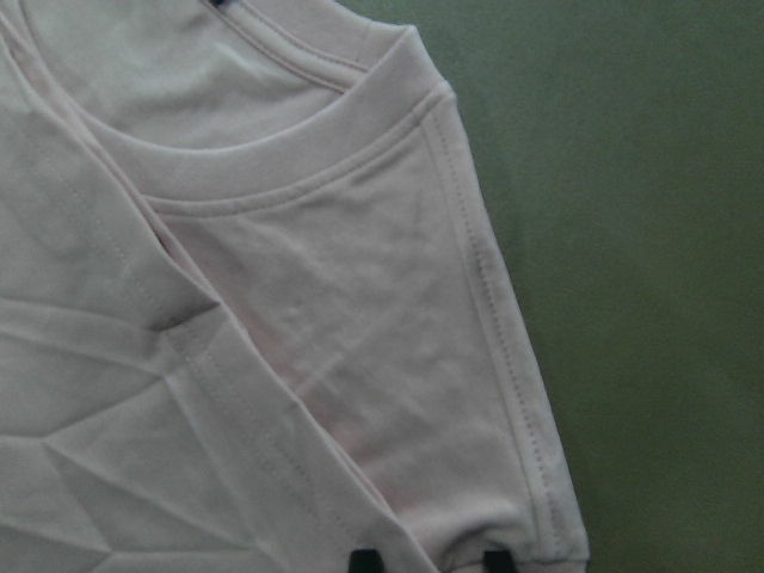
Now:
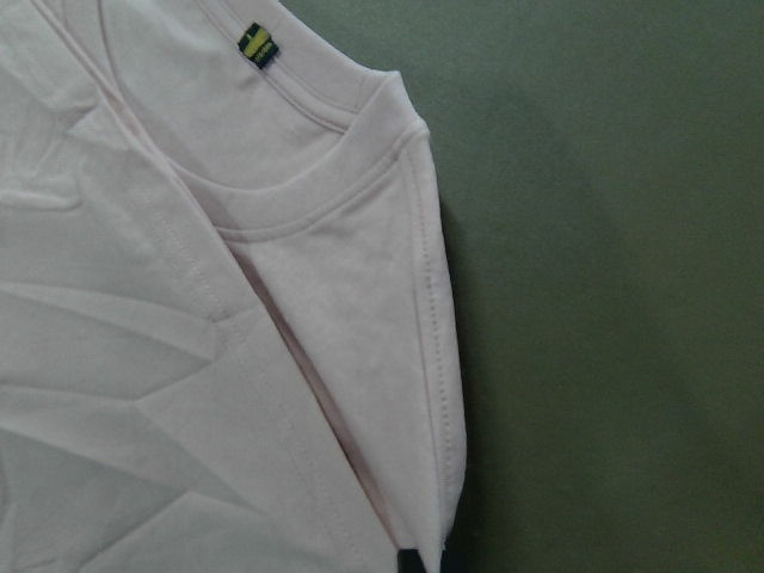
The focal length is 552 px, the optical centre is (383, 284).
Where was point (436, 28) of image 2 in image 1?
out of view
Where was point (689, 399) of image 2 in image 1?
out of view
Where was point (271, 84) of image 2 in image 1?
[229, 25]
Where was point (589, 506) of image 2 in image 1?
out of view
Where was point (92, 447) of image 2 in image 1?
out of view
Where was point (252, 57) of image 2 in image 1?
out of view
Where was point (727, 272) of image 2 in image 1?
out of view
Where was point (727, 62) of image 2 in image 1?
out of view
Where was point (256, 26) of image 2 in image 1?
out of view
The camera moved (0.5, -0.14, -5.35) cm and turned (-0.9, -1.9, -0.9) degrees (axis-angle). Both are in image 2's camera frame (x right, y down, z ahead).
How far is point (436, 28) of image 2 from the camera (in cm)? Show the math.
Same point in image 1: out of view, so can't triangulate
Depth ≈ 21.4 cm
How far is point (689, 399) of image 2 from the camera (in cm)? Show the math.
Same point in image 1: out of view, so can't triangulate
Depth ≈ 19.4 cm
